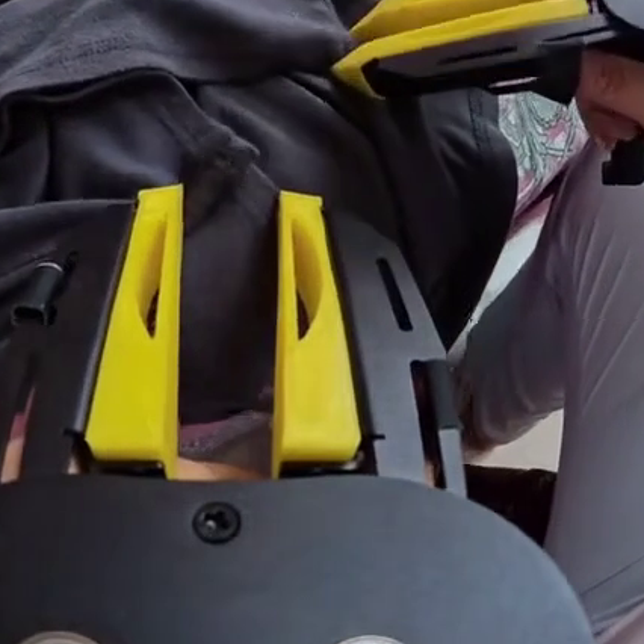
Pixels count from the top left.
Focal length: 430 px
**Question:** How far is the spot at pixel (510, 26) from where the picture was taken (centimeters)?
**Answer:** 10.7 centimeters

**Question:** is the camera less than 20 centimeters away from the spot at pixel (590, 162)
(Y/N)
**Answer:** N

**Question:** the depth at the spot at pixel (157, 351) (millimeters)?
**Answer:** 76 millimeters

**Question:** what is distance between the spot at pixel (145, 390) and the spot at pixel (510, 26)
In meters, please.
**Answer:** 0.142 meters

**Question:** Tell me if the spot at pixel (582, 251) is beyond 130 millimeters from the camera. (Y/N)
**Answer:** Y

